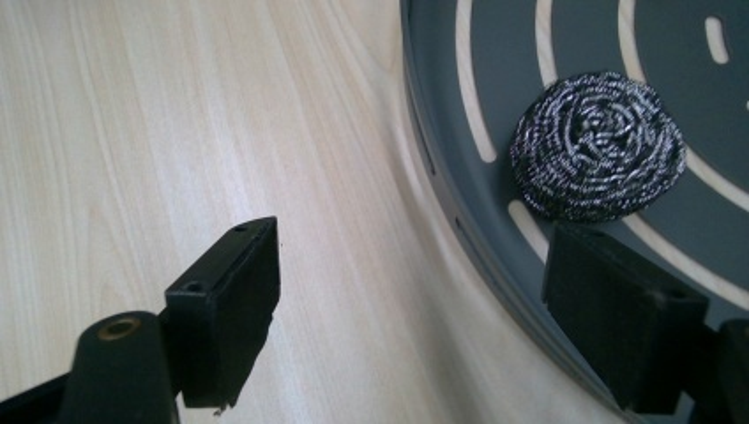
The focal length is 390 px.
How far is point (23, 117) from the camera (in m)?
0.209
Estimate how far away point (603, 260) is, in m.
0.076
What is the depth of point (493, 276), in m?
0.169
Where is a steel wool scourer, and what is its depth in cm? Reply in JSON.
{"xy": [599, 147], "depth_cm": 14.1}
